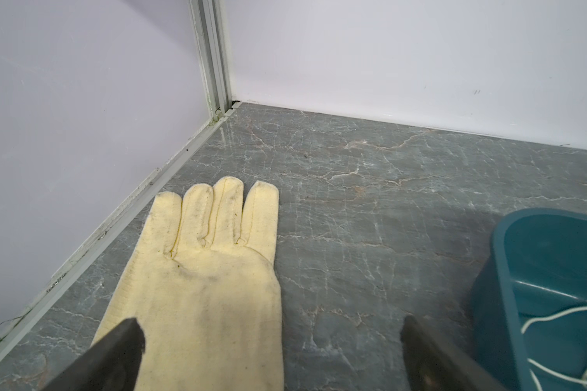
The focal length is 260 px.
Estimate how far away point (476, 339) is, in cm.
17.5
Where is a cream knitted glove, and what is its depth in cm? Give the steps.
Location: (211, 298)
Edge pixels: (111, 299), (281, 299)
Apparent span = 281 - 111 = 170 px
Actual span ≈ 13.5 cm
Distance from the camera = focal length × actual span / apparent span = 260 × 13.5 / 170 = 20.6 cm
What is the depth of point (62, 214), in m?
0.28
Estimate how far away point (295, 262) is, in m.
0.23
